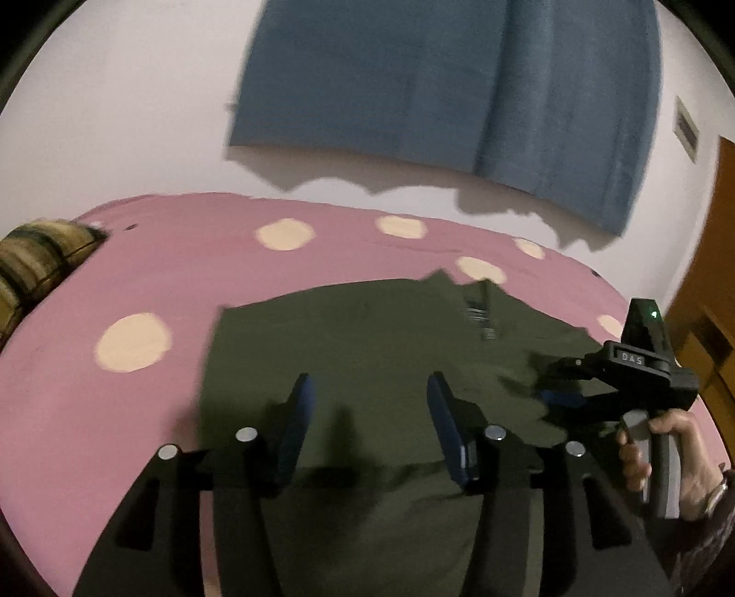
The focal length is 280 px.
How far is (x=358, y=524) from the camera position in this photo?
146mm

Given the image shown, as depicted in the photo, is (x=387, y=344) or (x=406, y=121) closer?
(x=387, y=344)

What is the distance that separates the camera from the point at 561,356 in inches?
13.62

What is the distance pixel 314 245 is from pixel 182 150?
2.114 feet

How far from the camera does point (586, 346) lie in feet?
1.184

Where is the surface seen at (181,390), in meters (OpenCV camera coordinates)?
(-0.172, 0.073, 0.209)

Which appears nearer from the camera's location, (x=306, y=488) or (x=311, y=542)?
(x=311, y=542)

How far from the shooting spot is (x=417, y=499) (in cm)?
16.3

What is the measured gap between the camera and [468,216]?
870 millimetres

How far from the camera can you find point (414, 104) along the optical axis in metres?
0.572

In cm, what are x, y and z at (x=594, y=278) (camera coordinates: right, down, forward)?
(69.8, -9.8, 66.7)

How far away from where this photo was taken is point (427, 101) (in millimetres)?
572

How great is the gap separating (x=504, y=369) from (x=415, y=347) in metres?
0.116

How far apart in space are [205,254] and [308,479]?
383 millimetres

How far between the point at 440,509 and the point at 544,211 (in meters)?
1.058

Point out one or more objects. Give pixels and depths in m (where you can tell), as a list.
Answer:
- green jacket (367, 344): 0.301 m
- striped cushion (36, 261)

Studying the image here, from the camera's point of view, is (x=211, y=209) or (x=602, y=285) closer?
(x=211, y=209)

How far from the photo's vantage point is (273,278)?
0.384 meters
